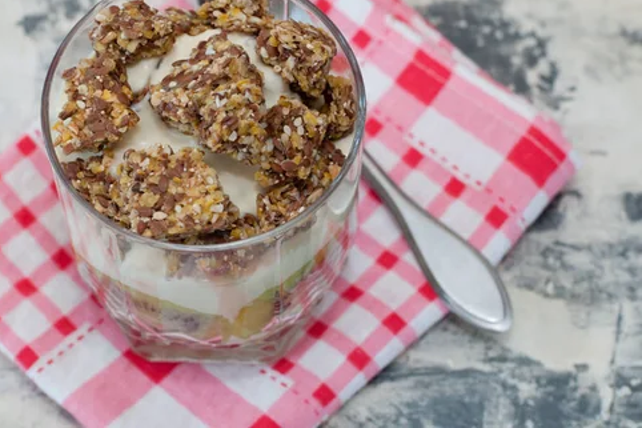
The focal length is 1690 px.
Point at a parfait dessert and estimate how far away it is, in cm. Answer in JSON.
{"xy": [205, 172], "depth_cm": 42.8}
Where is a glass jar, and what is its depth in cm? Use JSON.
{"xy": [268, 258], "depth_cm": 43.8}
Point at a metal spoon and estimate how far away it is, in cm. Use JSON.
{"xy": [422, 230], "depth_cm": 51.4}
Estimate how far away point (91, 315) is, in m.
0.51
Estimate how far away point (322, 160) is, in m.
0.45
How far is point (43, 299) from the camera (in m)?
0.51
